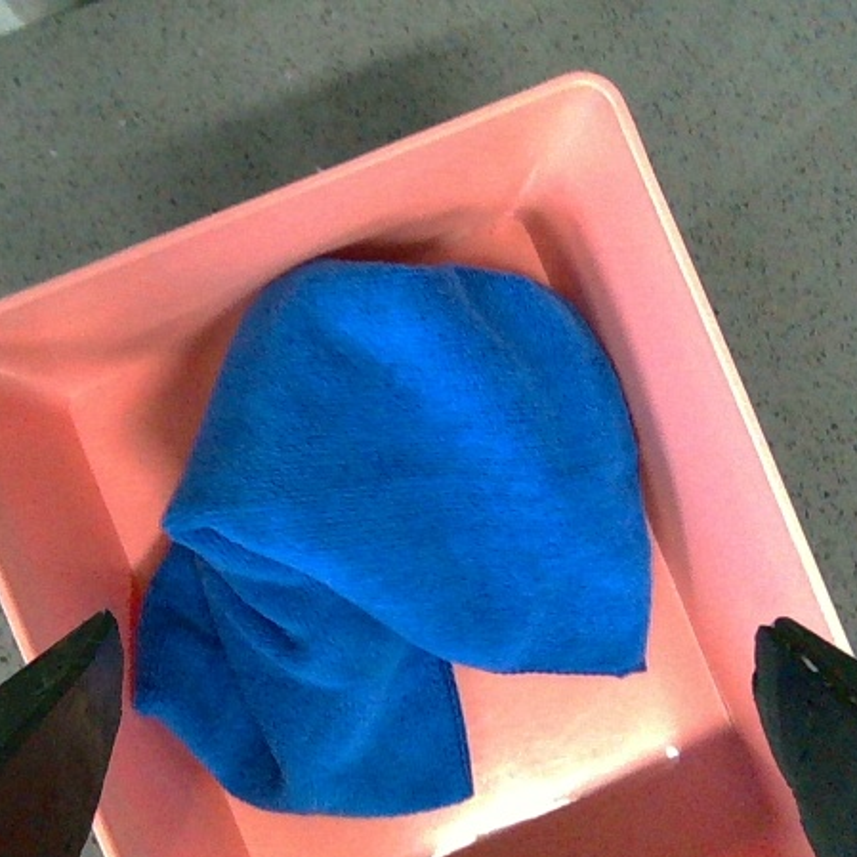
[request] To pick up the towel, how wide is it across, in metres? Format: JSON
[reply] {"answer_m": 0.186}
